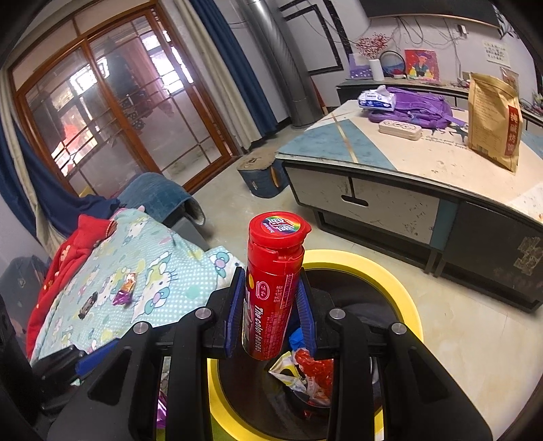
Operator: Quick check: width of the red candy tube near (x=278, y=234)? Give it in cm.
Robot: Something like 2.5 cm.
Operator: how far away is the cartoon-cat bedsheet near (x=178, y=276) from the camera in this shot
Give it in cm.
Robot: Its depth is about 27.2 cm.
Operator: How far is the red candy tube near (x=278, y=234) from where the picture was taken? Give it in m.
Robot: 0.091 m or so.
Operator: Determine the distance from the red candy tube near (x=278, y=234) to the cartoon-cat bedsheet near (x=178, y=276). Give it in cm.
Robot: 23.6 cm
